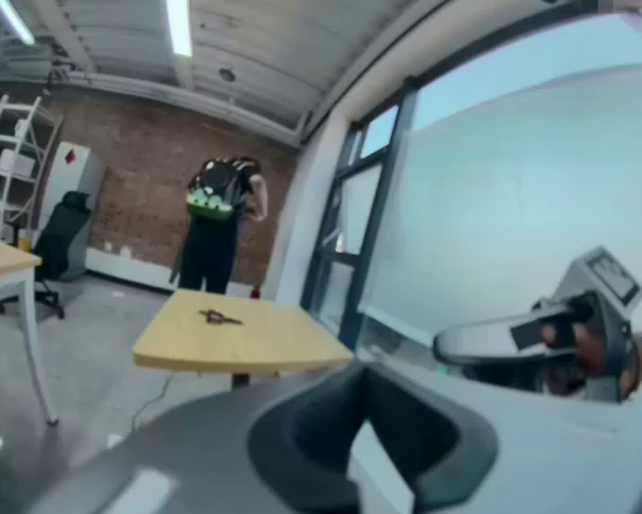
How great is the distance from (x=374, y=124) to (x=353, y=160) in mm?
457

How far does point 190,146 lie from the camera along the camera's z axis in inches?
103.01

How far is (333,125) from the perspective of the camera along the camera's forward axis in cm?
212.5

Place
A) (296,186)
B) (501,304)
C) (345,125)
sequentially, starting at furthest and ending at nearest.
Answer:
(296,186)
(345,125)
(501,304)

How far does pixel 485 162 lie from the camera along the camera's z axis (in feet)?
2.360

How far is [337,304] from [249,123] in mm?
2728

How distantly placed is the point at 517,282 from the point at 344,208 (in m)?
1.720

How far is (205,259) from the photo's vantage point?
5.029ft

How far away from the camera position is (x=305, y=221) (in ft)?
6.975

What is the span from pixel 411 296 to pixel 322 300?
4.267ft

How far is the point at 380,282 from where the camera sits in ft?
4.143

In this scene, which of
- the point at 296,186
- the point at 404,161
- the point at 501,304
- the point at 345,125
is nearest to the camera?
the point at 501,304

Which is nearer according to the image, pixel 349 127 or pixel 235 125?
pixel 349 127

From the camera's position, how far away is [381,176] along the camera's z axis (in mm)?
1327

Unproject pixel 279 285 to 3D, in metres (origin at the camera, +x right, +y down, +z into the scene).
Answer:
(-0.417, 0.281, 2.096)

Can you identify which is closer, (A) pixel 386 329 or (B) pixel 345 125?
(A) pixel 386 329

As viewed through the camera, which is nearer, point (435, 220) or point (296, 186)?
point (435, 220)

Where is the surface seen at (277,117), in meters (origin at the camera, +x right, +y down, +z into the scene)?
(-0.785, -2.245, 3.039)

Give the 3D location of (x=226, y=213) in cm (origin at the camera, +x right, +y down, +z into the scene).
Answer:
(-65.9, -29.4, 140.2)

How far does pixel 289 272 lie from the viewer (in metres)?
2.106

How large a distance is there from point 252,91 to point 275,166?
3.790 ft

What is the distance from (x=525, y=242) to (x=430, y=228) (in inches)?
19.45

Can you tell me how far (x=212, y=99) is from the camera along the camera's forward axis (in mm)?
2223
